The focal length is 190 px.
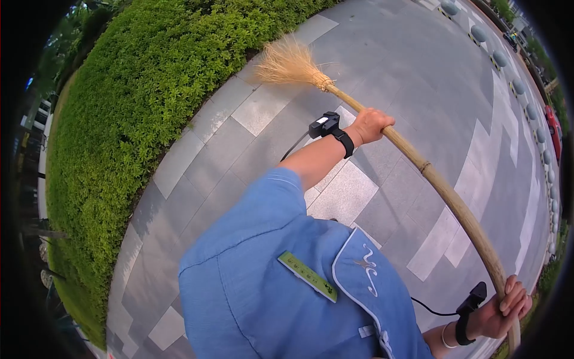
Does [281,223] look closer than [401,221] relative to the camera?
Yes

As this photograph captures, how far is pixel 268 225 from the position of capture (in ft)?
0.51

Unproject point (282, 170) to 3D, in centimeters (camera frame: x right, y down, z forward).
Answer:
(-1.8, -1.0, 28.5)

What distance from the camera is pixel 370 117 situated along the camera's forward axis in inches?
14.07

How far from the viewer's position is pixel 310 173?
1.021ft

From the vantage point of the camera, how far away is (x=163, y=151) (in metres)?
1.37

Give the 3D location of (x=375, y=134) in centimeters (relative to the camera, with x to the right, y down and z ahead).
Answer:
(17.3, -9.3, 36.3)

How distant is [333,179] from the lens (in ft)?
4.15

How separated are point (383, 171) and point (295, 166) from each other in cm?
117.0

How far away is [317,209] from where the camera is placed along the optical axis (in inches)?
49.04

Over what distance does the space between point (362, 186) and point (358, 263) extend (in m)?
1.15

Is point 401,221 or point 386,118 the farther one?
point 401,221

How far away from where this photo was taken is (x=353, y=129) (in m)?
0.38

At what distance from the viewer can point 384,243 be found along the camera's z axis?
1204mm

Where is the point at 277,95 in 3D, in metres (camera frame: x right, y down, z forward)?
(-0.137, -0.652, 1.364)

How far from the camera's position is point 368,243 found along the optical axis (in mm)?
250

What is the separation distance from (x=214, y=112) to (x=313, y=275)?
1549 millimetres

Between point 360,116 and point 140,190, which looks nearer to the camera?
point 360,116

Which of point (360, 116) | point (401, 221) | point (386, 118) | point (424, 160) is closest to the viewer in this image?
point (424, 160)

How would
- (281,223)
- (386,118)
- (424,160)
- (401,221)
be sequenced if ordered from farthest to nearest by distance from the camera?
(401,221) → (386,118) → (424,160) → (281,223)

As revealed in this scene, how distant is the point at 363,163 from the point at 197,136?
1.34 metres

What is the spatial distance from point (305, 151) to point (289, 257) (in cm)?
20.1

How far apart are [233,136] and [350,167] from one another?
905mm
